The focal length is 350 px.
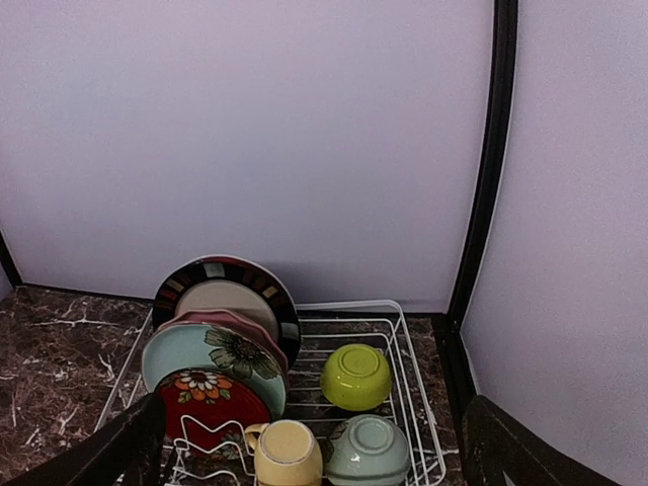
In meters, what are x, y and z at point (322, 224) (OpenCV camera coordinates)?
(0.014, -0.036, 0.618)

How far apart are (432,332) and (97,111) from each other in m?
0.77

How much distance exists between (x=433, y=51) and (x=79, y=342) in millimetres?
848

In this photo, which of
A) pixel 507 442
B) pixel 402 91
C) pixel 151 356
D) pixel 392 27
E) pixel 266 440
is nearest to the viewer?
pixel 507 442

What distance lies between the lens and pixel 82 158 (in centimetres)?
58.5

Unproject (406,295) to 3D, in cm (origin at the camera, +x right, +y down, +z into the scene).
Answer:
(18.5, 10.3, 68.0)

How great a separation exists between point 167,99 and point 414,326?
2.018 feet

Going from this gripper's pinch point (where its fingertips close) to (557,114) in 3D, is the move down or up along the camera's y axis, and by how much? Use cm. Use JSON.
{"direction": "up", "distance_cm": 20.6}

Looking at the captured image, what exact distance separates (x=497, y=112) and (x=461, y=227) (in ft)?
0.72

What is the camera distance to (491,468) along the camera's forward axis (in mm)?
76

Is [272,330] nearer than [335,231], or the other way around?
[272,330]

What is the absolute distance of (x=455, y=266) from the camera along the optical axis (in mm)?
639

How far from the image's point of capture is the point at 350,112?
51.6cm

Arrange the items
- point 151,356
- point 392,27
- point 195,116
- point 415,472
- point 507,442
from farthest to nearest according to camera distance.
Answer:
1. point 195,116
2. point 392,27
3. point 151,356
4. point 415,472
5. point 507,442

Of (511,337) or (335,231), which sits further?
(335,231)

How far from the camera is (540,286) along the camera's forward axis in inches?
14.82

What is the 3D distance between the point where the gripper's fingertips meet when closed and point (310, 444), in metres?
0.27

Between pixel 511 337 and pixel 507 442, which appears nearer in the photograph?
pixel 507 442

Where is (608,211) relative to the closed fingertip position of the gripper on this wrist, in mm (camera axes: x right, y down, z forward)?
(279, -83, 154)

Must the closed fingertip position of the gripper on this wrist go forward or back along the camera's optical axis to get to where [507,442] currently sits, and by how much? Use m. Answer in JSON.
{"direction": "back", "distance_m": 0.027}

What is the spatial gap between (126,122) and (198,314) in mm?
392

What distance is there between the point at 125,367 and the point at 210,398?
270mm

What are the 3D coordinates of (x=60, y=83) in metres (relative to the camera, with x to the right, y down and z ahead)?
(-0.501, -0.316, 0.505)

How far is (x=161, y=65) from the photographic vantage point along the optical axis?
49.2 cm

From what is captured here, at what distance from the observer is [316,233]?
0.63 metres

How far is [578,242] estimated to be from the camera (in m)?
0.30

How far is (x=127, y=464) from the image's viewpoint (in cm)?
7.1
